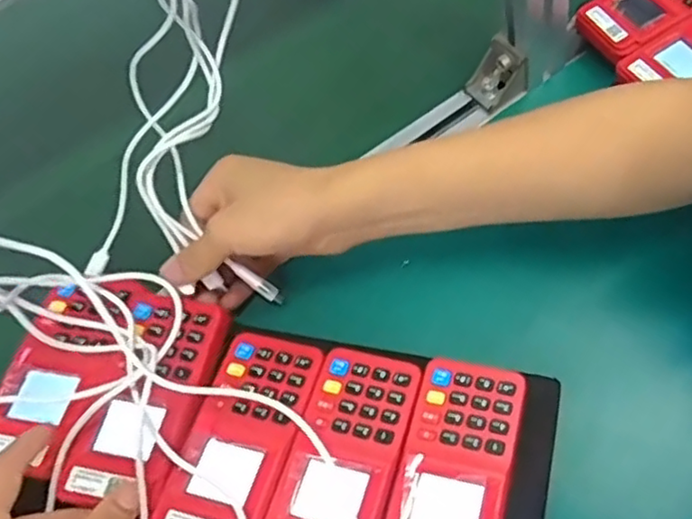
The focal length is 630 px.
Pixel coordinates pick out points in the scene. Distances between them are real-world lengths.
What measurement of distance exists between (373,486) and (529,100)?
307 mm

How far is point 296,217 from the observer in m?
0.37

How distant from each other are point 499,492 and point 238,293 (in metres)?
0.21

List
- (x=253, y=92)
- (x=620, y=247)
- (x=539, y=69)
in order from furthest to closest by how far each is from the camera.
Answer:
(x=253, y=92), (x=539, y=69), (x=620, y=247)

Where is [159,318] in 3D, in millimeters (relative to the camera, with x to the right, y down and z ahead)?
(-110, 35, 425)

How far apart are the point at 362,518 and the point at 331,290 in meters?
0.16

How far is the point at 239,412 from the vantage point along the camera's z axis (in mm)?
394

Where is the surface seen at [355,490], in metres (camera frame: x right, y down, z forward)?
(0.008, 0.124, 0.355)

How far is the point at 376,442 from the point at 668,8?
0.38 metres

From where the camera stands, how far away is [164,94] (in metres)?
0.48

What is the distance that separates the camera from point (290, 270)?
455 mm

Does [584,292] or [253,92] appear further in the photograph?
[253,92]

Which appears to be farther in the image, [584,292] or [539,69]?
[539,69]

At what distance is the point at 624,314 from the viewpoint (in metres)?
0.41

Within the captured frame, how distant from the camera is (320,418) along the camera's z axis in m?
0.38

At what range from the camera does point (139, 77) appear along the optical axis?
0.47m

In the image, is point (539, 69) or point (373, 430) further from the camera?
point (539, 69)

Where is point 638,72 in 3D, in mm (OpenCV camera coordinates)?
(213, -137, 420)

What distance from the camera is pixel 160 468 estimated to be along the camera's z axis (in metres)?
0.39

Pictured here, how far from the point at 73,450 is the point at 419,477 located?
0.650 feet

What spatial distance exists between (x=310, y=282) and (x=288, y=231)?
0.283 ft

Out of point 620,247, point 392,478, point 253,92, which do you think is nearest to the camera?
point 392,478

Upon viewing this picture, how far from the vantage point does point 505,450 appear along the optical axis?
34.2 centimetres
